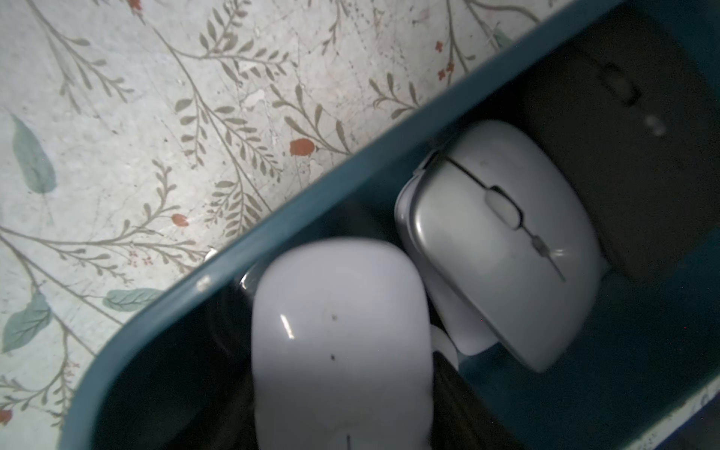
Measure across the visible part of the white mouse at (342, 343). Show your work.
Real span ≈ 5.1 cm
Opposite edges: (251, 343), (431, 343)
Span in pixels = 431 − 251 = 180 px
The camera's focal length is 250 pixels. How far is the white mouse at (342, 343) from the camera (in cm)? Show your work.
Depth = focal length × real span ÷ span in pixels = 250 × 5.1 ÷ 180 = 7.1 cm
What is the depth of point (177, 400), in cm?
8.8
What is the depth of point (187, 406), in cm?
9.2
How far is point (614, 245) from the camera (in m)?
0.10
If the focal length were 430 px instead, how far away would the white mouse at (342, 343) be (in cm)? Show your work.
Depth = focal length × real span ÷ span in pixels = 430 × 5.1 ÷ 180 = 12.2 cm
